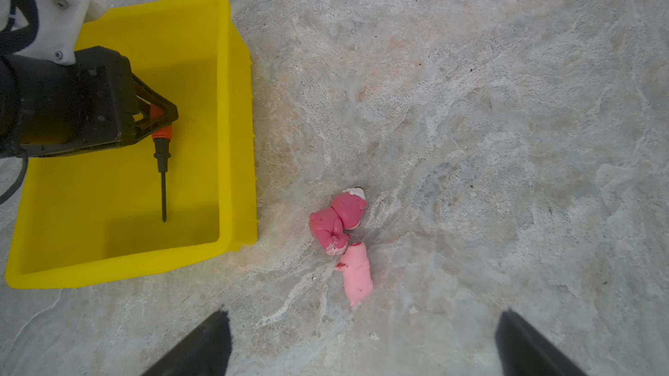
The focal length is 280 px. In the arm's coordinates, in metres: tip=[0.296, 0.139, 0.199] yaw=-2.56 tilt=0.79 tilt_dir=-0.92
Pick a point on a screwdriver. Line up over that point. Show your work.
Screwdriver: at (163, 135)
Spot straight below the gripper: (377, 287)
Error right in the image: about -0.223 m
Error up in the image: about 0.140 m
Image right, in the arm's axes = (cos(yaw), sin(yaw)) = (cos(-2.56), sin(-2.56)) = (-0.836, -0.549)
Image up, in the arm's axes = (-sin(yaw), cos(yaw)) = (0.549, -0.836)
Move = error right * image right + error up * image up = -0.223 * (-0.836, -0.549) + 0.140 * (0.549, -0.836) = (0.263, 0.005) m
Target = tip + move = (0.296, 0.139) + (0.263, 0.005) = (0.559, 0.144) m
Distance to move = sqrt(0.263^2 + 0.005^2) = 0.263 m
Lined up to begin with (within 0.02 m)? 0.263 >= 0.02, so no
